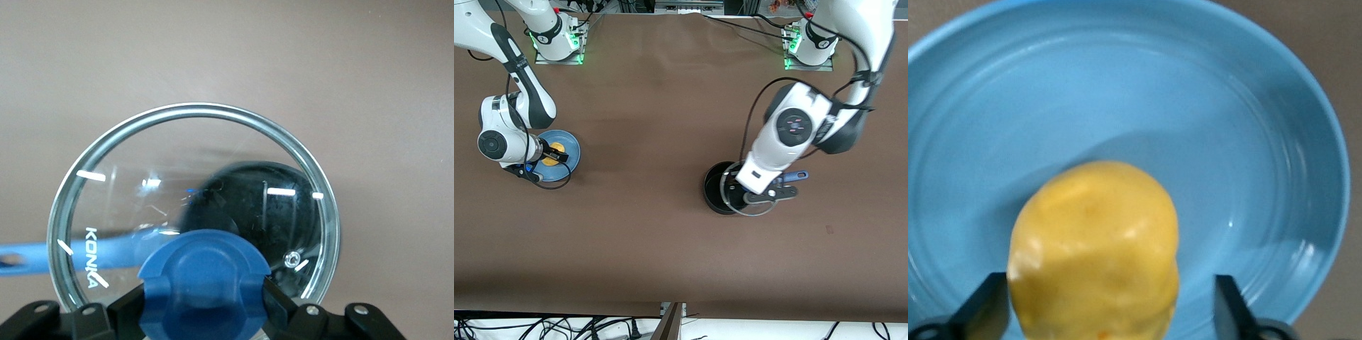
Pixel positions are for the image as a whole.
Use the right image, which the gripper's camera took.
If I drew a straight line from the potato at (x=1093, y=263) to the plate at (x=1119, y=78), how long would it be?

It's about 6.7 cm.

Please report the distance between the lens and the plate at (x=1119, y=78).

It's 14.1 cm away.

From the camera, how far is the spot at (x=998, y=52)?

Close to 13.1 cm.

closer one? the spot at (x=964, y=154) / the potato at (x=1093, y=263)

Should be the potato at (x=1093, y=263).

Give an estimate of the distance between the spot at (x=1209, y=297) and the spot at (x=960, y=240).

I'd say 12.2 cm.

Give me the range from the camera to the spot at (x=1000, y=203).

15.9 cm from the camera.

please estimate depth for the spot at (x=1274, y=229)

Around 17.6 cm.

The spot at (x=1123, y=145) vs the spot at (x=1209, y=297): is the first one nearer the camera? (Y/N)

Y

